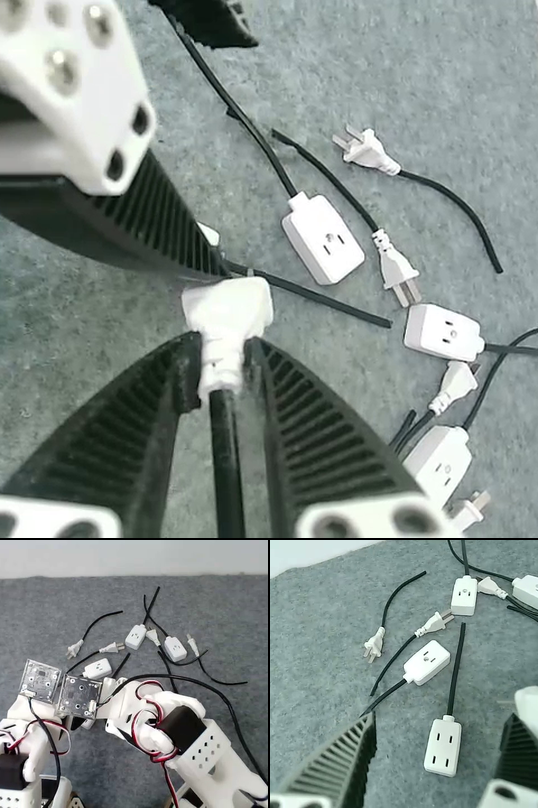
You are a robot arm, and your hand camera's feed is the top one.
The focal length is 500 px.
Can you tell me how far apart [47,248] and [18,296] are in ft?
0.09

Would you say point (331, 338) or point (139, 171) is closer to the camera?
point (139, 171)

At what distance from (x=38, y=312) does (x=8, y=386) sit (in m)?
0.04

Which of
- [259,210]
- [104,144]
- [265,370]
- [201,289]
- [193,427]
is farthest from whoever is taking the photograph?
[259,210]

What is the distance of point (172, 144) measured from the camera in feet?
0.95

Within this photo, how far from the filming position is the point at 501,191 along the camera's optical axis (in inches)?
15.76

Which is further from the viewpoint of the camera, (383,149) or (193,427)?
(383,149)

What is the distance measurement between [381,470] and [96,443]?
4.9cm

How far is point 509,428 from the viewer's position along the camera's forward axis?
1.236ft

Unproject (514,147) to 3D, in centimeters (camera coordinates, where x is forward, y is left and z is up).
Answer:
(41.3, -19.8, 9.8)

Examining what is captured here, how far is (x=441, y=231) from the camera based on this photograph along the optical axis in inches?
14.57

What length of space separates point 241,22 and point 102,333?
7.19 inches

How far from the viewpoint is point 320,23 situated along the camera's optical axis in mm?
344

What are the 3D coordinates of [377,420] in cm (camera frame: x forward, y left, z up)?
(32.8, -7.0, -9.7)

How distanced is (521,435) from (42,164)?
0.40m

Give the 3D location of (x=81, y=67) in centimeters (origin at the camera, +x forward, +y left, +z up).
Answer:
(6.9, 2.6, 2.7)

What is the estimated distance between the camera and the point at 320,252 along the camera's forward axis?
0.30m

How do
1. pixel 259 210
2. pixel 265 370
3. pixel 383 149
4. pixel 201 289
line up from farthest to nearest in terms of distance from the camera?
1. pixel 383 149
2. pixel 259 210
3. pixel 201 289
4. pixel 265 370

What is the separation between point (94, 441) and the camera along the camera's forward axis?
0.291 feet

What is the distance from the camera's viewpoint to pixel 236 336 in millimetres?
126

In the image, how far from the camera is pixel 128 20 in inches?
11.32

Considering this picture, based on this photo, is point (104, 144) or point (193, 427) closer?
point (104, 144)

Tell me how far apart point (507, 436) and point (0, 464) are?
334mm
